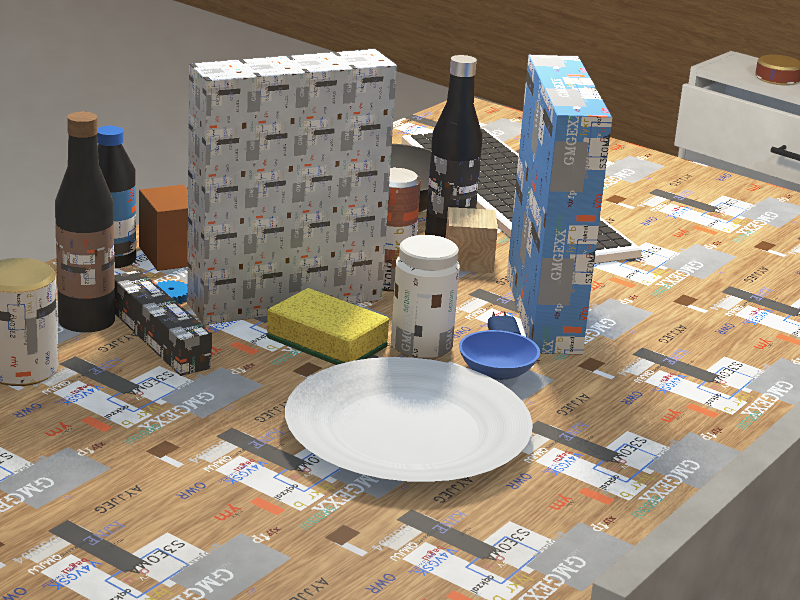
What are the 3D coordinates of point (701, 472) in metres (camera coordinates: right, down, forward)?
(0.287, 0.164, 1.589)

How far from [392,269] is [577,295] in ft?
0.773

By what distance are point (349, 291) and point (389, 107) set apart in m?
0.216

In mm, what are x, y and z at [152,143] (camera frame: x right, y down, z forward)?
(-681, -431, 4595)

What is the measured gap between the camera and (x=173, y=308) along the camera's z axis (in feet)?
5.701

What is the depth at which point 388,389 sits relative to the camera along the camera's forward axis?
5.533 feet

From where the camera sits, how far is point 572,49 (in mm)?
4846

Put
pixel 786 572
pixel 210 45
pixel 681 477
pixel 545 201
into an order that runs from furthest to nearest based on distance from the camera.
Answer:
pixel 210 45
pixel 545 201
pixel 681 477
pixel 786 572

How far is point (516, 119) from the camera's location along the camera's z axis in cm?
246.2

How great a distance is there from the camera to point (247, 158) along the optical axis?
173.6cm

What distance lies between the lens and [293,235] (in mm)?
1799

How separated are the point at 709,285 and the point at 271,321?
544 millimetres

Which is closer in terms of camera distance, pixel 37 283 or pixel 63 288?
pixel 37 283

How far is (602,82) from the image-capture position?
481.4 centimetres

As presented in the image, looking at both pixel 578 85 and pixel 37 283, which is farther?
pixel 578 85

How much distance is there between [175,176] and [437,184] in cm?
248.7

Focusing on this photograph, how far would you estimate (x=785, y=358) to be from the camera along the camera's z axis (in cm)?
181.6
